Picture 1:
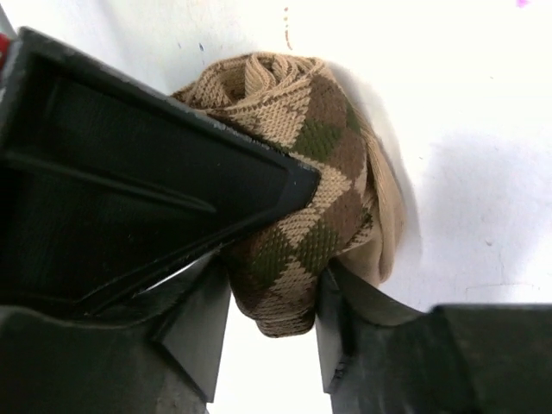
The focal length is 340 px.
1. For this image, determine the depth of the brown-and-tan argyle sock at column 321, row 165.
About 10.0 cm.
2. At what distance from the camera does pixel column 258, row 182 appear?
About 9.3 cm.
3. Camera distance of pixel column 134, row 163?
About 7.8 cm.
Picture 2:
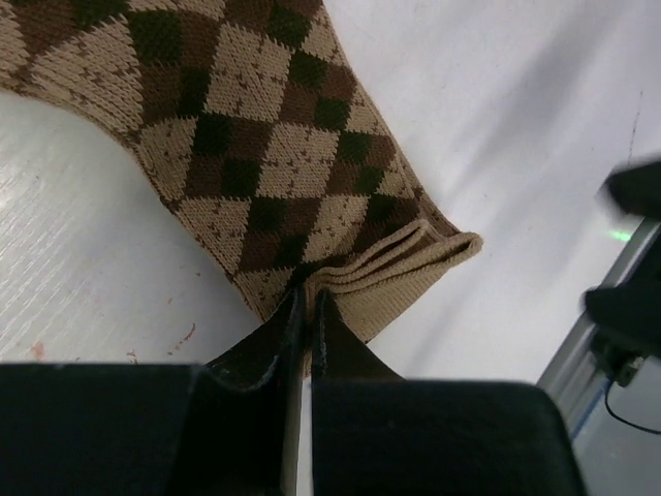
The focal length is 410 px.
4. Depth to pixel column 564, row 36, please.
About 19.7 cm.
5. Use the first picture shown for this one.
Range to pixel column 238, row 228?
About 9.7 cm.
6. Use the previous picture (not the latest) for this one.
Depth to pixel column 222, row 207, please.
About 9.2 cm.
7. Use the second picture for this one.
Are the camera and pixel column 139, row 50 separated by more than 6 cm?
Yes.
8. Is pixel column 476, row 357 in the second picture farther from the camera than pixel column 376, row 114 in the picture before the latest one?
Yes.
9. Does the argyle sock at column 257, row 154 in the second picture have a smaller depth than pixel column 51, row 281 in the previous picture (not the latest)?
No.
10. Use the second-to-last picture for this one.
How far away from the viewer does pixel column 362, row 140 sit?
About 10.9 cm.
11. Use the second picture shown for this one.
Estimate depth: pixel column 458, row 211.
About 19.0 cm.
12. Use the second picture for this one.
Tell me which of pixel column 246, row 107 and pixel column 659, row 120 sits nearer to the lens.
Pixel column 246, row 107.
